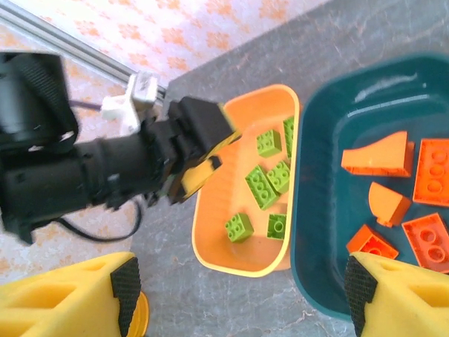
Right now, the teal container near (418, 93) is 0.312 meters from the gripper tips.
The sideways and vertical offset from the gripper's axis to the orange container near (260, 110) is 0.029 meters to the right and 0.059 meters down.
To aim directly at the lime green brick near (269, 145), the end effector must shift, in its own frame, down.
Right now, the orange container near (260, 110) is 0.366 meters from the gripper tips.
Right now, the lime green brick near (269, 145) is 0.334 meters from the gripper tips.
